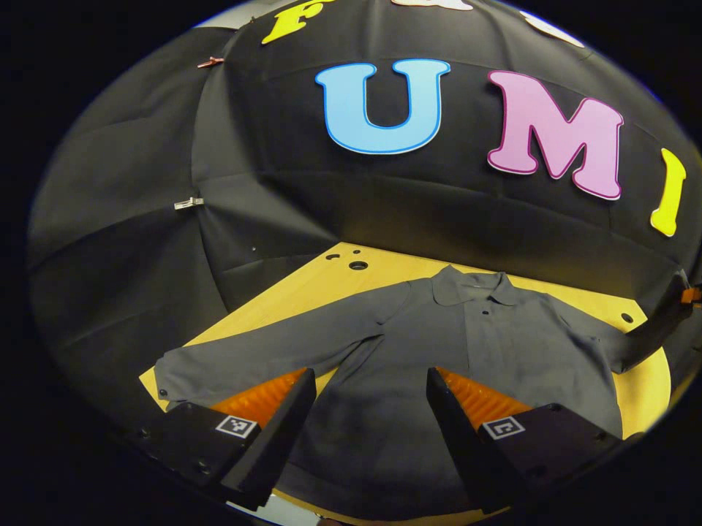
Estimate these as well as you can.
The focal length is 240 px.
* **pixel (344, 333) depth (from camera):** 39 centimeters
* **straight-line distance the table located at (315, 280) to the shirt located at (417, 351):** 33 centimeters
* **the shirt located at (417, 351) camera distance:** 34 centimeters
* **pixel (411, 291) range from camera:** 51 centimeters
* **measured depth of the table located at (315, 280):** 59 centimeters
